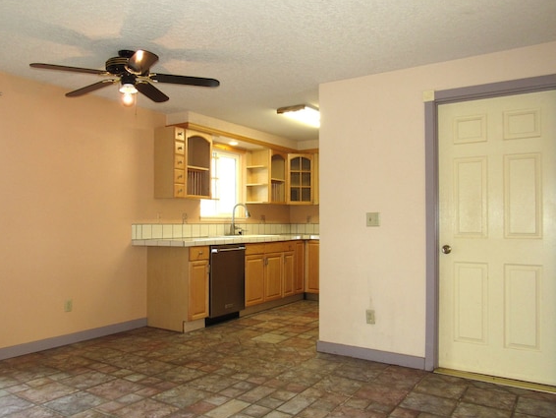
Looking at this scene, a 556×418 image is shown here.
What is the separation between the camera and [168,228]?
204 inches

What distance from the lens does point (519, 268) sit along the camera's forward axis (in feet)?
10.6

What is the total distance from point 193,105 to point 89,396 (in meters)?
3.12

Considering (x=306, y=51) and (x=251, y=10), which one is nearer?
(x=251, y=10)

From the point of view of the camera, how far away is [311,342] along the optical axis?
13.7 ft

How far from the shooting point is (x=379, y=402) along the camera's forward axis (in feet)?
9.05

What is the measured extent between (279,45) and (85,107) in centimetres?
226

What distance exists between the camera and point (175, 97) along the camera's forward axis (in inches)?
177

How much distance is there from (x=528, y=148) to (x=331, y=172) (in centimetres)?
155

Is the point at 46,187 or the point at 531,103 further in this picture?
the point at 46,187

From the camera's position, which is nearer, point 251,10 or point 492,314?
point 251,10

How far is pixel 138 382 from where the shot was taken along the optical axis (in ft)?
10.1

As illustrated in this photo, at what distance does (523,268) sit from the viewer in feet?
10.5

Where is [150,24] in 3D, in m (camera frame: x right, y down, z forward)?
(-0.82, -1.19, 2.80)

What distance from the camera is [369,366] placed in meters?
3.51

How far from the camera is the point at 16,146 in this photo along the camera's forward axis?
3.76m

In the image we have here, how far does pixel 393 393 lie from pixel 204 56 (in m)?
2.82

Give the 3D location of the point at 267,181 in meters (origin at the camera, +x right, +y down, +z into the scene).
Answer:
(-0.15, -0.41, 6.42)

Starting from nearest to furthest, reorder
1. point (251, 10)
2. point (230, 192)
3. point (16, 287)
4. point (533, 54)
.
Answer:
point (251, 10) → point (533, 54) → point (16, 287) → point (230, 192)

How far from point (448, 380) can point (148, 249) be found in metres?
3.31

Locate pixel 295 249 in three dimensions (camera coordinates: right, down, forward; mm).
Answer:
(247, 582, 6243)

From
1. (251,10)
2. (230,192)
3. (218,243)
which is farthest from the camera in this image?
(230,192)

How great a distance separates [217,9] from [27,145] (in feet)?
7.61
